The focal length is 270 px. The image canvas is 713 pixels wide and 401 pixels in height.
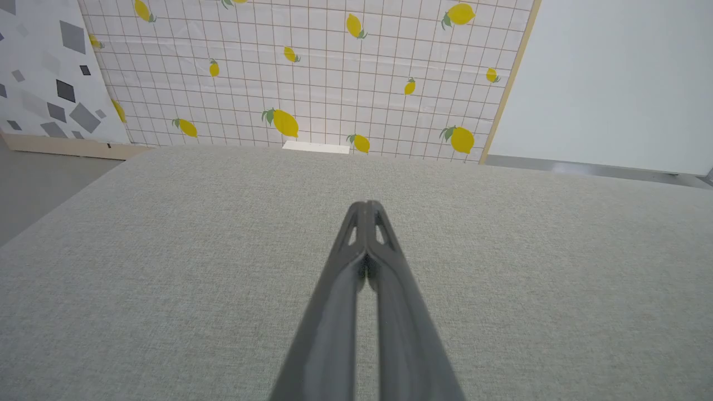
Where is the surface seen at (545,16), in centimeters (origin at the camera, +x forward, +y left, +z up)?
(85.7, -61.2, 56.3)

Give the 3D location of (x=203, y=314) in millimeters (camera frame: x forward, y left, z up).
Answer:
(191, 108, -89)

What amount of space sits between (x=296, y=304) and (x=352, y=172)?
8.27 inches

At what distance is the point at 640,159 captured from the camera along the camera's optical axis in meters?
1.122

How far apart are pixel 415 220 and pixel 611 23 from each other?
1128mm

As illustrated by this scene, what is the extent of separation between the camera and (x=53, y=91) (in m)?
0.878

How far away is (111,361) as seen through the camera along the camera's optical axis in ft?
0.530

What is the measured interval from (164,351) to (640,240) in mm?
454

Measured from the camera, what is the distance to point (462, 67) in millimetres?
799

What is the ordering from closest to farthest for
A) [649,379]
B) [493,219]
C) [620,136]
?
[649,379] < [493,219] < [620,136]

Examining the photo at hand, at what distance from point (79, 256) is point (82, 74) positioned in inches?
39.11

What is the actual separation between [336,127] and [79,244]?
75.4 centimetres

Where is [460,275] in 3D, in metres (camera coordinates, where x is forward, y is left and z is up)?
(0.232, -0.089, -0.073)

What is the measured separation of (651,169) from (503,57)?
100.3cm

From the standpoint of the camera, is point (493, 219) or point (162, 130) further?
point (162, 130)

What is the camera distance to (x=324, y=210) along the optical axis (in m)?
0.296

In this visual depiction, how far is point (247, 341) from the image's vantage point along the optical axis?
178 millimetres

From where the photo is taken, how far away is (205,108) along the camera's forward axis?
2.965 feet

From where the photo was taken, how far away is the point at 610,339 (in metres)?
0.190

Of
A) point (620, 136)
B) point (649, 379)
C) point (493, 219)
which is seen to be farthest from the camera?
point (620, 136)

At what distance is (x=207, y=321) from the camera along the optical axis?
0.615ft

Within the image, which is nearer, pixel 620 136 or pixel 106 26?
pixel 106 26

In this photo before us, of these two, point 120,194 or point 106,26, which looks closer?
point 120,194
